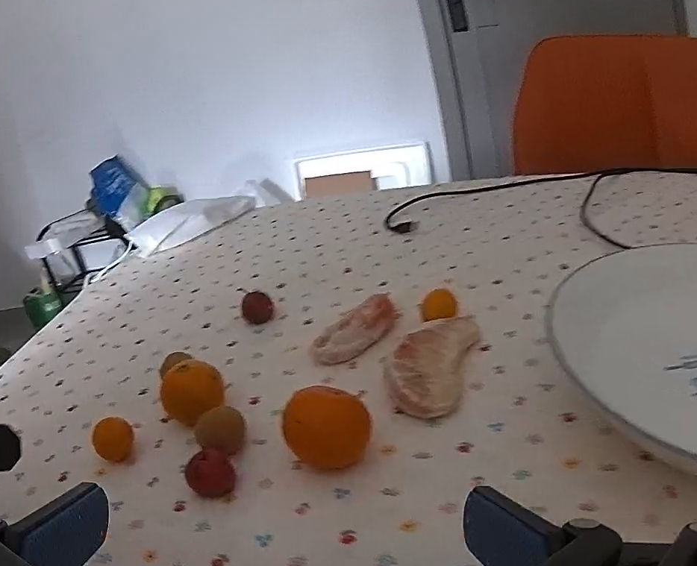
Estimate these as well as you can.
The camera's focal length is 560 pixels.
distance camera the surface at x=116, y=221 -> Estimated at 1.908 meters.
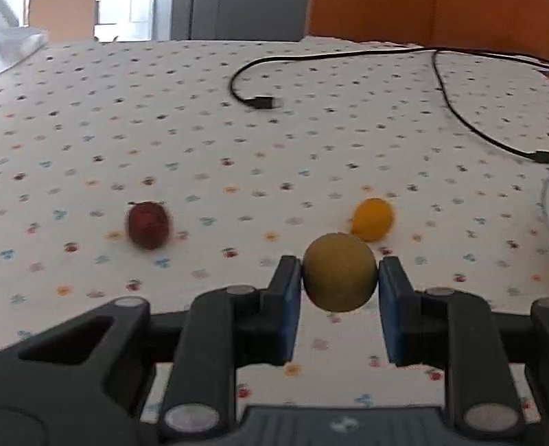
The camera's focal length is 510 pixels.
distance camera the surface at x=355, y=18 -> Estimated at 0.695 meters.
